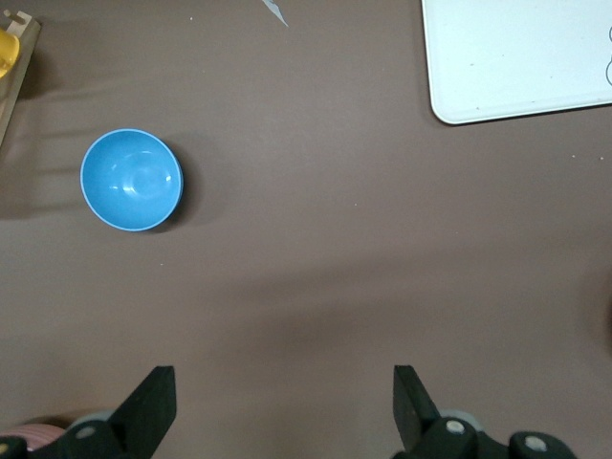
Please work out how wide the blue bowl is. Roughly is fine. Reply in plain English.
My estimate is 132 mm.
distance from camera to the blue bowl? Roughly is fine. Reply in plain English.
About 522 mm from the camera.
